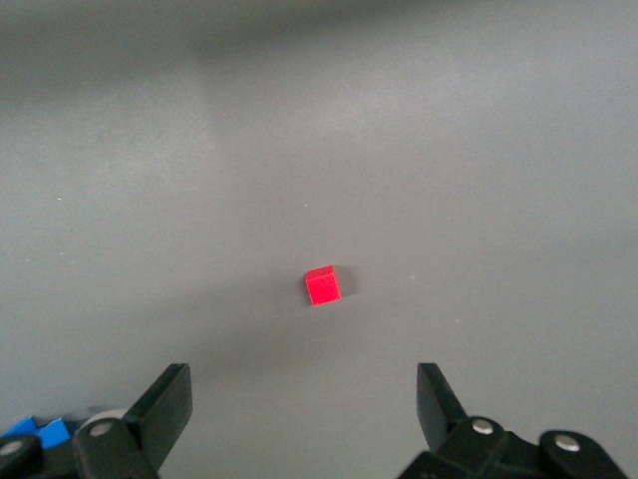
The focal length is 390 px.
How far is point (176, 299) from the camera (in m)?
0.505
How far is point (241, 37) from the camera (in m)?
0.445
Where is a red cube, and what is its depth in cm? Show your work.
Pixel: (322, 283)
Edges: (318, 268), (327, 303)
Span in pixels = √((327 - 318)² + (303 - 268)²) = 36 px
Actual span ≈ 4.5 cm
Depth = focal length × actual span / span in pixels = 390 × 4.5 / 36 = 48.8 cm
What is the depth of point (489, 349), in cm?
52.1
